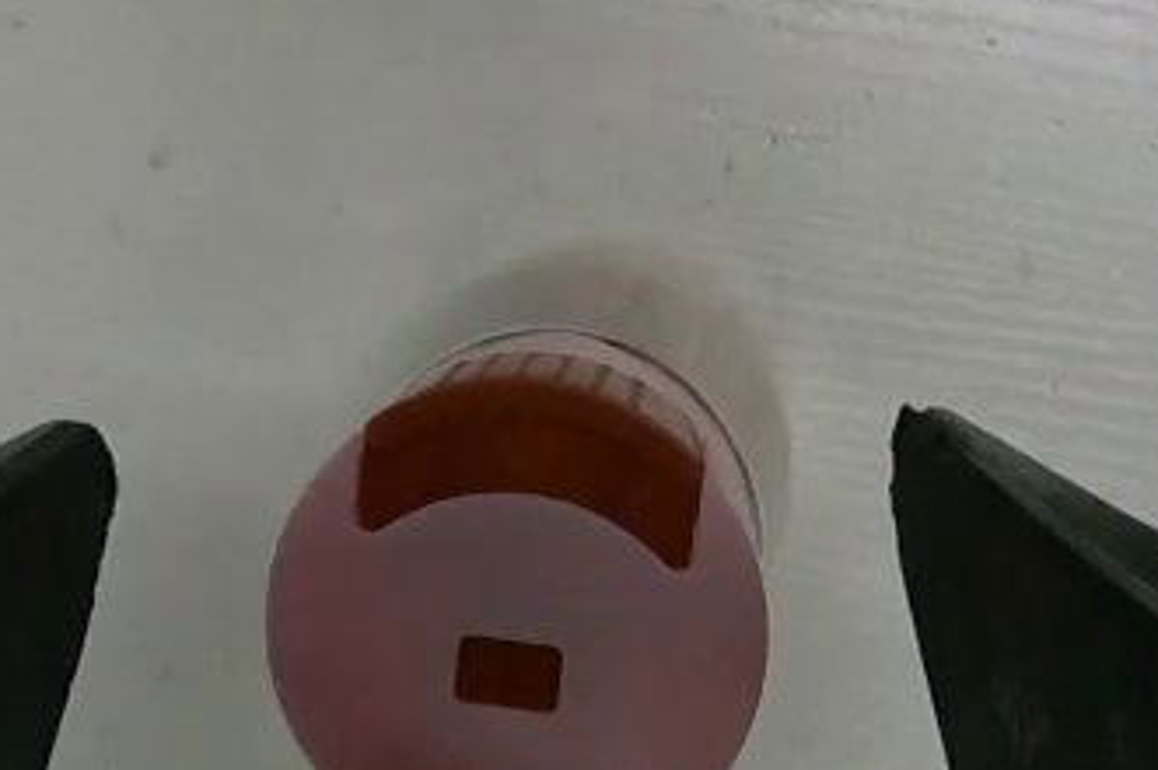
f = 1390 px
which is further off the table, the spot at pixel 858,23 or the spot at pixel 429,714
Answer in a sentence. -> Of the spot at pixel 858,23 and the spot at pixel 429,714, the spot at pixel 429,714 is higher.
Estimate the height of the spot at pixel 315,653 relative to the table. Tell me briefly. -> The spot at pixel 315,653 is 107 mm above the table.
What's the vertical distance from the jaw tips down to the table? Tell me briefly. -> The tool tip's height over the table is 81 mm.
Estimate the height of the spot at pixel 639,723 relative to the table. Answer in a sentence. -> Relative to the table, the height of the spot at pixel 639,723 is 108 mm.
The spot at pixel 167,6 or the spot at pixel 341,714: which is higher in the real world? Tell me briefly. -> The one that's higher is the spot at pixel 341,714.
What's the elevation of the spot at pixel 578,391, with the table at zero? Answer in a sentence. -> Measured up from the table, the spot at pixel 578,391 is at 106 mm.
